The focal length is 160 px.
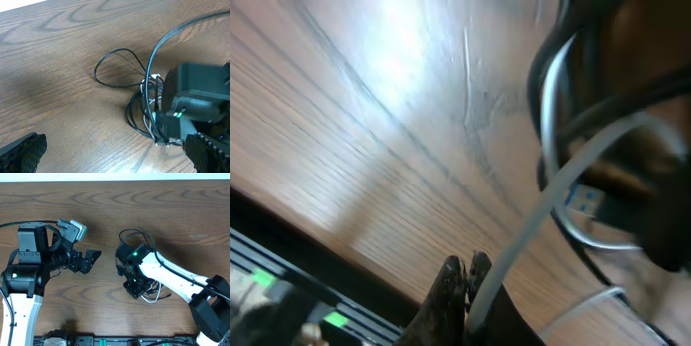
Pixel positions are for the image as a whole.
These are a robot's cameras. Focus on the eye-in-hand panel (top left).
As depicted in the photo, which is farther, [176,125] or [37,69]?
[37,69]

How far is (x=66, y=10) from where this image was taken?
0.501 m

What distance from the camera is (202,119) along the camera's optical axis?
183mm

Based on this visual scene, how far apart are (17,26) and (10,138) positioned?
0.309 meters

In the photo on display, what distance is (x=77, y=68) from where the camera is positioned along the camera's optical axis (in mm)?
422

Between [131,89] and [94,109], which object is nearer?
[94,109]

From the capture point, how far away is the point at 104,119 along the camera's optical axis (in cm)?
37.9

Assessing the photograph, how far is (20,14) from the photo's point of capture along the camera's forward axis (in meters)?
0.461

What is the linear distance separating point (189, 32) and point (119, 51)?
0.297m

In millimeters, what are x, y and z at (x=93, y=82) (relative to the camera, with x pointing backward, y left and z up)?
(-413, 56, 10)

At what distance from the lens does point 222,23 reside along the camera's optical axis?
631 millimetres

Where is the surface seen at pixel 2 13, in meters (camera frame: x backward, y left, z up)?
(-0.451, 0.326, 0.211)

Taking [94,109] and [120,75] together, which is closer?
[94,109]

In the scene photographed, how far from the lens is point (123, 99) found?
409 mm

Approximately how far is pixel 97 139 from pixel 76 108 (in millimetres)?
87

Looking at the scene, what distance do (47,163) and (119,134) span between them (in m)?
0.163

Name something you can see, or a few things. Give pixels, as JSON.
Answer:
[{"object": "black cable", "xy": [95, 72]}]

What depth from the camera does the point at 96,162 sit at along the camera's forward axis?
33.7cm
